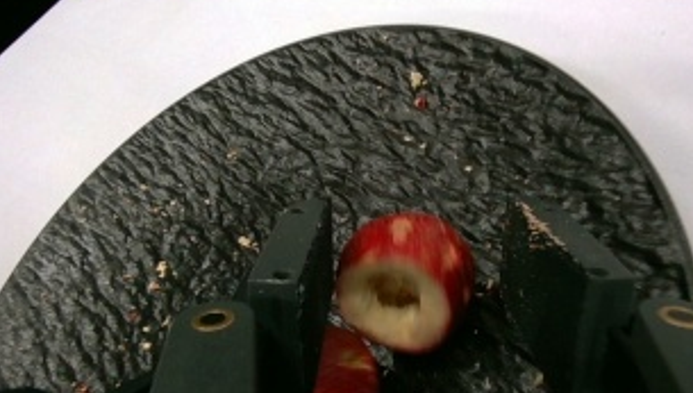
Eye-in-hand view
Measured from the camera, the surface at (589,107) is 11 centimetres away.
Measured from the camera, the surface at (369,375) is 10 centimetres away.
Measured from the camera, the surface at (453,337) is 10 centimetres away.
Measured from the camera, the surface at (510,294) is 9 centimetres away.
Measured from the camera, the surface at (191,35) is 29 centimetres away.
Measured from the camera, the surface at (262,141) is 18 centimetres away.
